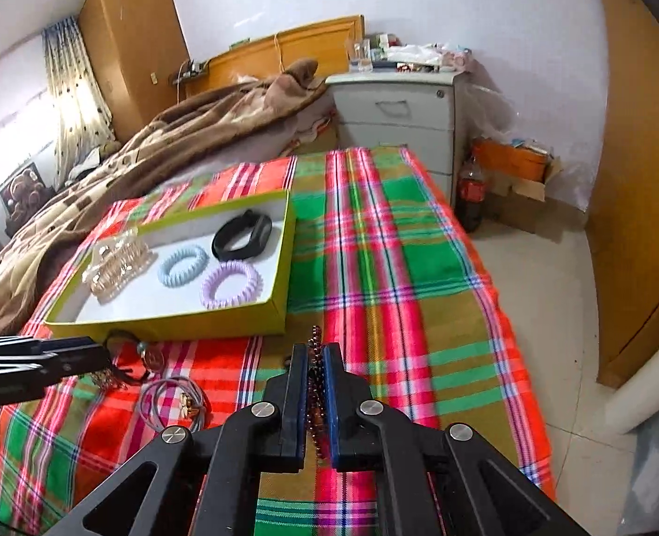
Of the point at 204,348 and the point at 396,142, is the latter farther from the camera? Answer yes or no.
yes
Would you say the point at 143,279 sits under 100 millimetres away from the camera? Answer yes or no.
no
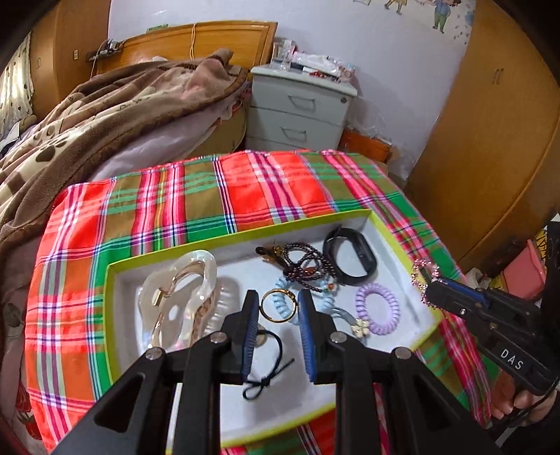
Of the point at 173,153 and the point at 406,159, is the latter farther from the camera? Answer yes or no.
yes
Would you say the point at 377,329 sits under 300 millimetres away from the camera? Answer yes or no.
yes
